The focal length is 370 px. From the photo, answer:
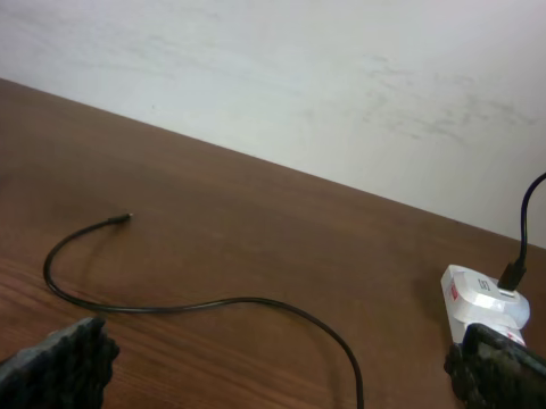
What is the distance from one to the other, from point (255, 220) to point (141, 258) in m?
0.15

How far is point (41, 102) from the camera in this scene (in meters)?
0.65

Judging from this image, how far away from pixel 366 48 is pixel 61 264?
471 mm

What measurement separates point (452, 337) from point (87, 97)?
0.69 metres

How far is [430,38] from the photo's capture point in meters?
0.50

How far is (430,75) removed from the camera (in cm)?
52.5

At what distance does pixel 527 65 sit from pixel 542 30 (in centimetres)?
4.4

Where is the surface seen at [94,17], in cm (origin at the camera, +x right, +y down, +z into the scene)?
(-29.0, -30.6, 60.8)

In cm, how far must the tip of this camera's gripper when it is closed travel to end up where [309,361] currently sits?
22.9

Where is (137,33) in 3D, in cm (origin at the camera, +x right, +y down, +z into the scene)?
(-22.0, -27.8, 60.3)

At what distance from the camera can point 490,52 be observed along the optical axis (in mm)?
494

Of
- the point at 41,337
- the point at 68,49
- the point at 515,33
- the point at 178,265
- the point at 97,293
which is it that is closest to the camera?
the point at 41,337

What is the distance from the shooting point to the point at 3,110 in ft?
1.92

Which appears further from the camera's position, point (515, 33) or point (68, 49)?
point (68, 49)

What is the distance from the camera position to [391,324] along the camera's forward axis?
0.36 m

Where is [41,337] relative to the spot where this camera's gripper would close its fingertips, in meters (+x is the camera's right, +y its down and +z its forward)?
(-0.170, 0.062, 0.175)

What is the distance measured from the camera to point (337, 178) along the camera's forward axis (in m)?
0.63

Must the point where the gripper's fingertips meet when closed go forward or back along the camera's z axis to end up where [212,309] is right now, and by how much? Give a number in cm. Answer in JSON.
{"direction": "forward", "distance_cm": 23.3}

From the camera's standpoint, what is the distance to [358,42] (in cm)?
52.9

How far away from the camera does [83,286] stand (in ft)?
1.04

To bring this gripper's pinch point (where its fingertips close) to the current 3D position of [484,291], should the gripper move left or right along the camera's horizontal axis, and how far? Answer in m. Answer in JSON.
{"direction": "right", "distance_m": 0.196}

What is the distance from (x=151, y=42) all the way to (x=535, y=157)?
627mm

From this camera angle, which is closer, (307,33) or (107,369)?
(107,369)

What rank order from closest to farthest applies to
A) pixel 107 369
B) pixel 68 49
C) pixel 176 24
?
pixel 107 369
pixel 176 24
pixel 68 49

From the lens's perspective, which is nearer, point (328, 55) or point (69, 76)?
point (328, 55)

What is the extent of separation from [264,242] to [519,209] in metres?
0.44

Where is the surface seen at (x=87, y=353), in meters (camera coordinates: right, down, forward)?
(-0.043, 0.034, 0.086)
